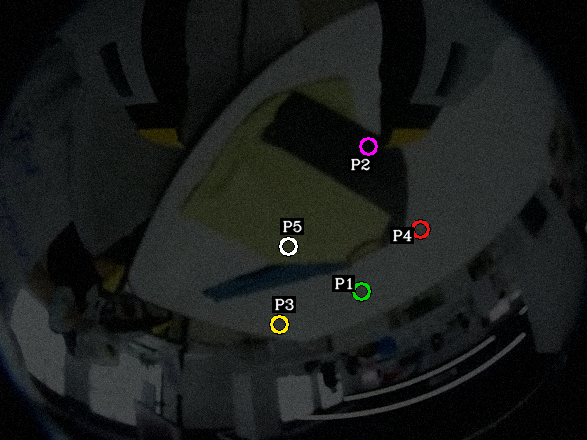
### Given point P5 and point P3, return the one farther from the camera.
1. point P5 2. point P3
2. point P3

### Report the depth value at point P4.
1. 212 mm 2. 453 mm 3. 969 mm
2. 453 mm

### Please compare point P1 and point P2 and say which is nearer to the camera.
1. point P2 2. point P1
1. point P2

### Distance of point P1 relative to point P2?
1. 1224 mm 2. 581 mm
2. 581 mm

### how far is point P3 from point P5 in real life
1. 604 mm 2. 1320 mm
1. 604 mm

